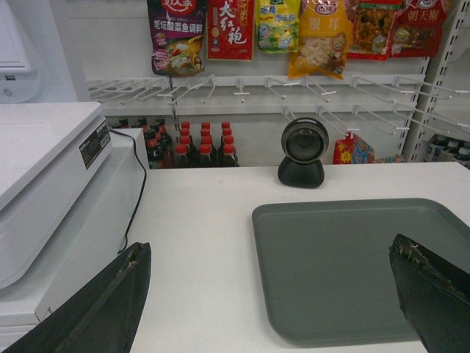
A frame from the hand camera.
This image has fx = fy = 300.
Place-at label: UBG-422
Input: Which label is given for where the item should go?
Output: UBG-422
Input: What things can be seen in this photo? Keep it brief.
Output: snack packets, rack with hooks, red-capped bottles, grey mat, white counter, black round device, white machine, gripper fingers
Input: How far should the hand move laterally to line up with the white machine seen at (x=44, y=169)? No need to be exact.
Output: 20 cm left
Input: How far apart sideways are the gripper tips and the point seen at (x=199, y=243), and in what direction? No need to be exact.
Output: 7 cm left
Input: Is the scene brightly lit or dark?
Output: brightly lit
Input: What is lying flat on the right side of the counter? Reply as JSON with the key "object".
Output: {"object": "dark grey mat"}
